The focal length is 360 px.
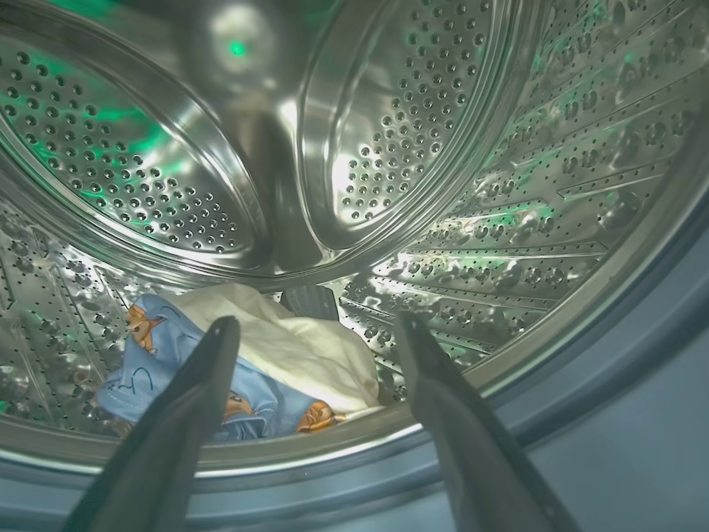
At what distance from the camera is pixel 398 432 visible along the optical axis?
18.6 cm

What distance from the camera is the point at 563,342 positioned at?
16.2 cm

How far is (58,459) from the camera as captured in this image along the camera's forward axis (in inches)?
5.45

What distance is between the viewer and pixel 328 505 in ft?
0.53

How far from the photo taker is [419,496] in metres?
0.16

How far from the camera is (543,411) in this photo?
15.0cm

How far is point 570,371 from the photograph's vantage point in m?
0.15

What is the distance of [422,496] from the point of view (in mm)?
161

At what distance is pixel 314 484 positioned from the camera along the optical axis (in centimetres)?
17.0
